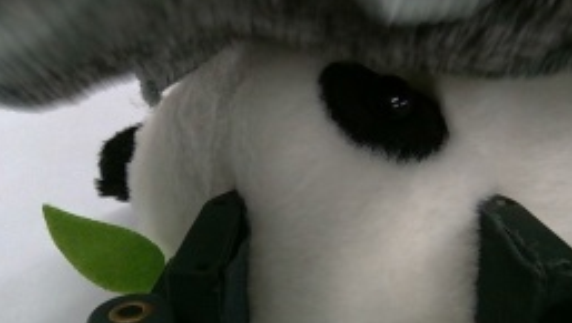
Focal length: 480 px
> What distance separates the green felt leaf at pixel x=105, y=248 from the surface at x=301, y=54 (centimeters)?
approx. 8 centimeters
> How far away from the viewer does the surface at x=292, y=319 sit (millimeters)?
approx. 87 millimeters
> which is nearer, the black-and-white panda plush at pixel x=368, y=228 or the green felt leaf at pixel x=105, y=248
the black-and-white panda plush
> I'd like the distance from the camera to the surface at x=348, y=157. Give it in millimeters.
approx. 88 millimeters
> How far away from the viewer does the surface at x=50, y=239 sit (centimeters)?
approx. 17 centimeters
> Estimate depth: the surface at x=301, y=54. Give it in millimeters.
approx. 92 millimeters
